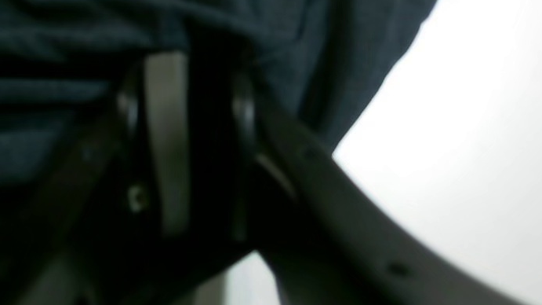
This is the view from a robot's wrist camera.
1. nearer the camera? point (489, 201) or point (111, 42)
Point (111, 42).
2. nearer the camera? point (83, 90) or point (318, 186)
Point (318, 186).
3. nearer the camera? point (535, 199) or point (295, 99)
Point (295, 99).
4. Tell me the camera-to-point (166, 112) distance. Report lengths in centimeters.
9 centimetres.
